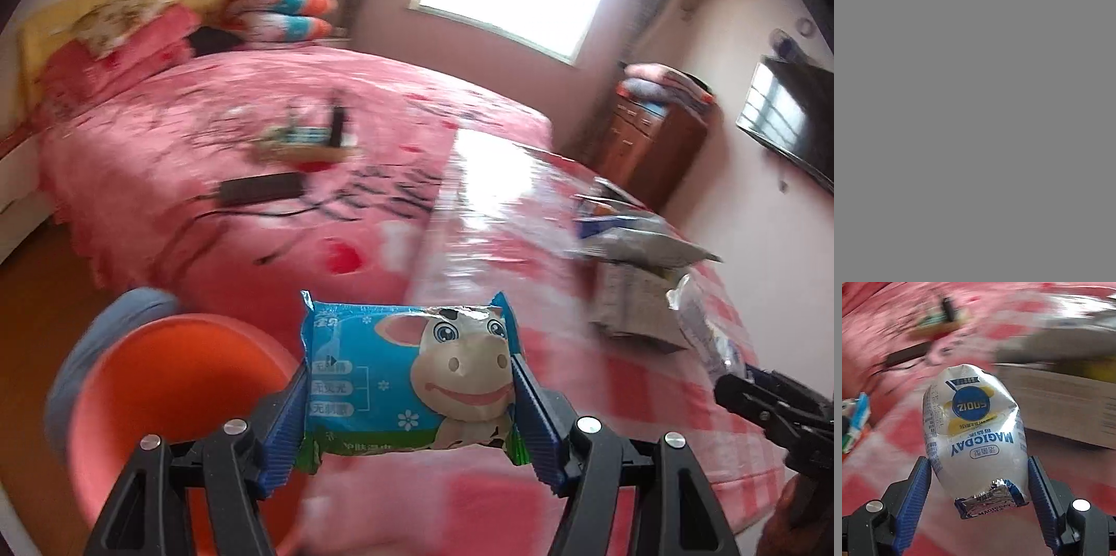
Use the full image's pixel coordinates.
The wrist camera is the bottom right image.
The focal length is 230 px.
How wide should I open the fingers to get around the white pouch at pixel (978, 433)? Answer: 5.3cm
Who is nearer to the camera, the white pouch at pixel (978, 433) or the cardboard box at pixel (1083, 404)? Answer: the white pouch
Estimate the camera's range to the wipes pack at pixel (845, 415). Answer: 20.6cm
Find the distance between the white pouch at pixel (978, 433) and the wipes pack at pixel (845, 415). Answer: 16.7cm
